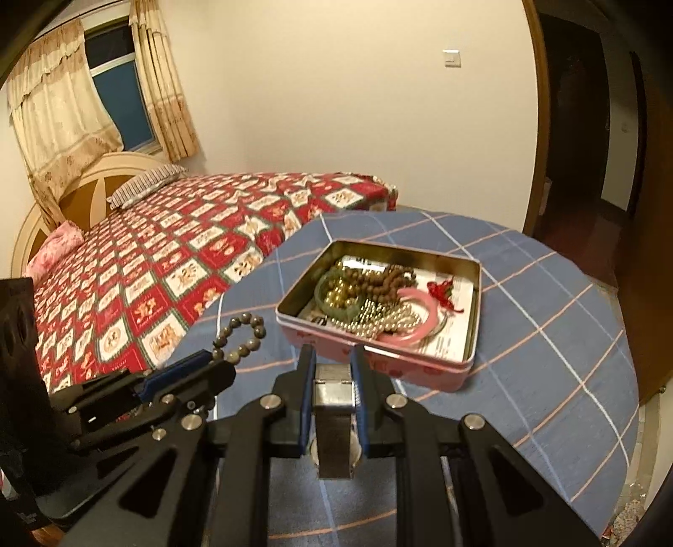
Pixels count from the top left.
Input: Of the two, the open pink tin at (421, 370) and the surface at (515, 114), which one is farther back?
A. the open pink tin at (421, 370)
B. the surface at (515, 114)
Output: B.
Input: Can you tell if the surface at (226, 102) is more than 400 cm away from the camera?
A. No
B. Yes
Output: A.
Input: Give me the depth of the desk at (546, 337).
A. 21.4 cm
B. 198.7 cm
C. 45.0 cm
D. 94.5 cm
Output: A.
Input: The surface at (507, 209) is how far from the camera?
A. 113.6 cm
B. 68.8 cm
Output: A.
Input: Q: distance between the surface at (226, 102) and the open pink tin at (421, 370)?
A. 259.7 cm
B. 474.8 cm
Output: A.
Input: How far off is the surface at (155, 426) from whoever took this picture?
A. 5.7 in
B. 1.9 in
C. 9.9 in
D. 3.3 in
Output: D.
